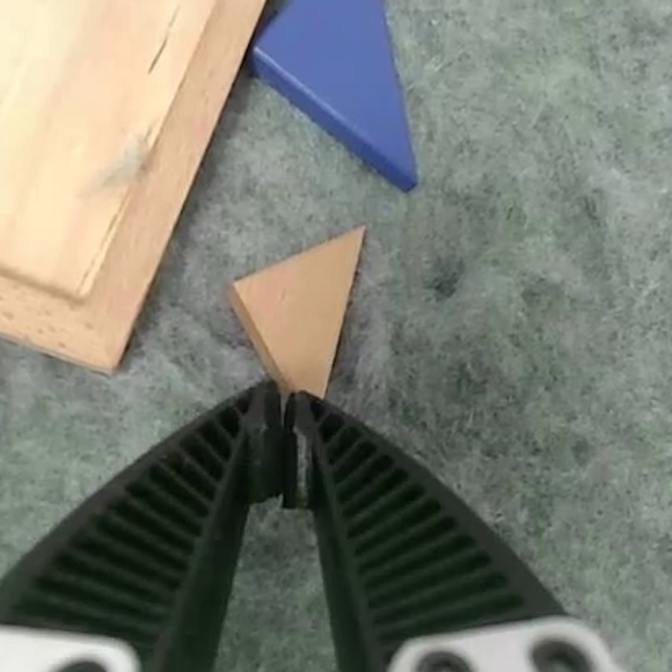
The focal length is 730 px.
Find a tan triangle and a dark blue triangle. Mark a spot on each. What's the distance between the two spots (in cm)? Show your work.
Tan triangle: pixel (299, 310), depth ≈ 15.5 cm
Dark blue triangle: pixel (340, 56), depth ≈ 17.0 cm
Offset in the image plane ≈ 5.9 cm
Depth offset = 17.0 - 15.5 = 1.5 cm
Distance = sqrt(offset in the image plane^2 + depth offset^2) = sqrt(5.9^2 + 1.5^2) = 6.1 cm
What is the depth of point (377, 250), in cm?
17.1
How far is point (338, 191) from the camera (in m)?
0.171
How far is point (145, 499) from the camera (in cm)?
10.1
